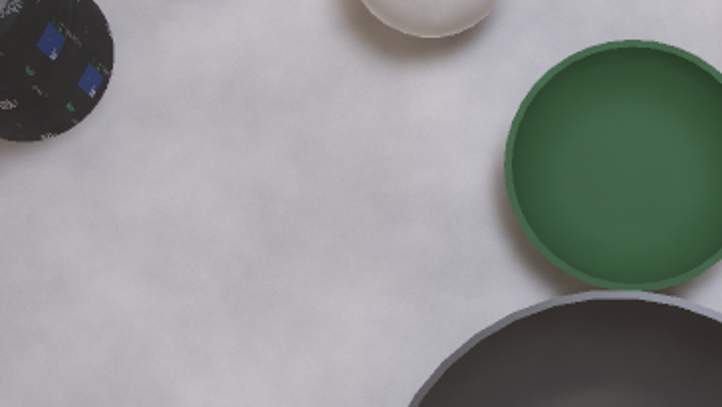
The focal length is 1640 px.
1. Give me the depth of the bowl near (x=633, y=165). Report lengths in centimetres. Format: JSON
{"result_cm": 66.2}
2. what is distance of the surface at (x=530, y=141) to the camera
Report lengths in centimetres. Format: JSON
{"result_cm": 65.8}
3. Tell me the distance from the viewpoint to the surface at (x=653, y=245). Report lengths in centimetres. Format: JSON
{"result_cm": 65.3}
